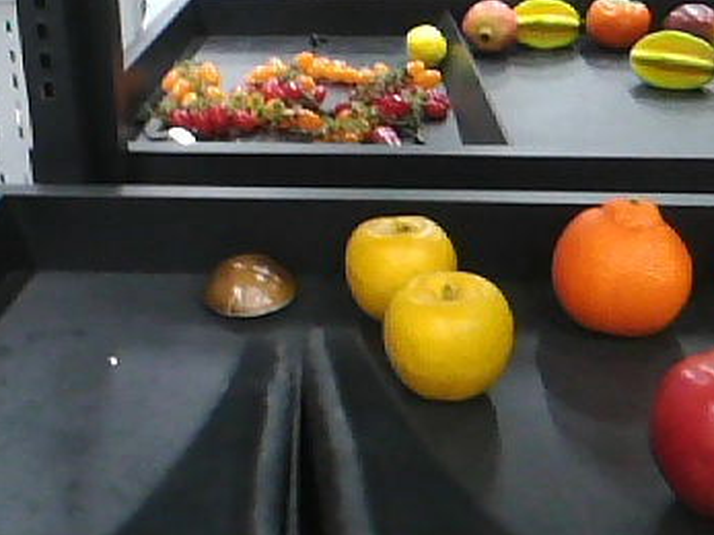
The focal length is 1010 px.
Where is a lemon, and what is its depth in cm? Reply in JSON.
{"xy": [426, 46], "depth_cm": 145.5}
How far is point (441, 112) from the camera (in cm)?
126.5
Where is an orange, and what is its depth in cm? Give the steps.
Pixel: (622, 268)
Opposite edges: (552, 268), (692, 268)
Span in the image = 692 − 552 = 140 px
Physical span ≈ 9.5 cm
Distance = focal length × physical span ÷ span in the image = 1010 × 9.5 ÷ 140 = 68.5 cm
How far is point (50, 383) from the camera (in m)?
0.688
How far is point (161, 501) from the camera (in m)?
0.082
